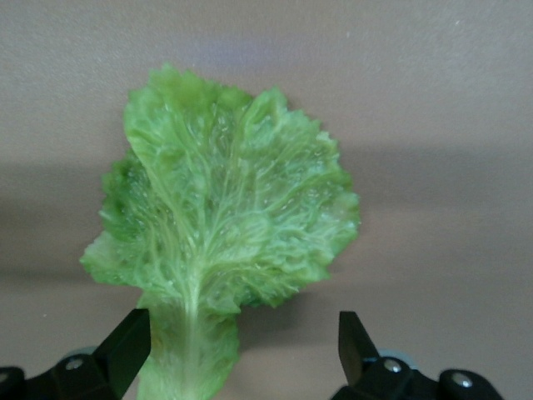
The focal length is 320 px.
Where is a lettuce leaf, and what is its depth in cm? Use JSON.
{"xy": [221, 242], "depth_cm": 13.7}
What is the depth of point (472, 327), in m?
0.180
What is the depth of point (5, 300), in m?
0.166
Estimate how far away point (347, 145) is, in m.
0.152
